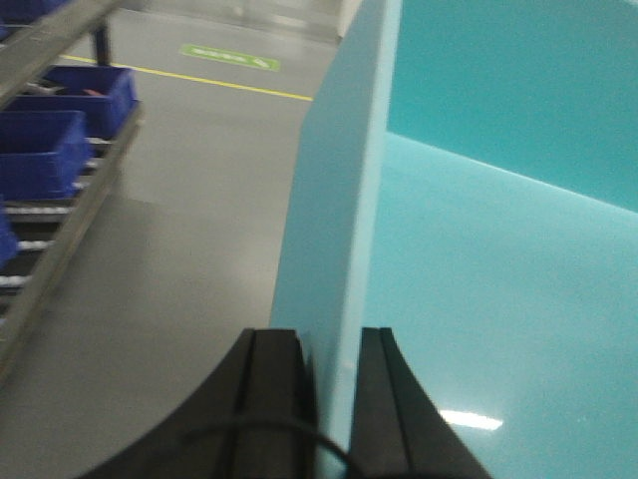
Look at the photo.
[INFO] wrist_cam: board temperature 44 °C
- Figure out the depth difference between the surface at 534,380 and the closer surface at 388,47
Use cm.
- ~8.8 cm
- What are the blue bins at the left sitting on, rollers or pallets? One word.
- Rollers
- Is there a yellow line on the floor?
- Yes, there is
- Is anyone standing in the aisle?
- No, there's nobody in view in the aisle.
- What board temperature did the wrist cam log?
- The wrist cam logged a board temperature of 44 °C.
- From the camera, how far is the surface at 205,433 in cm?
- ~7.8 cm
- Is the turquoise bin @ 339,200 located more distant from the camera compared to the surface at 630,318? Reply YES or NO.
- NO
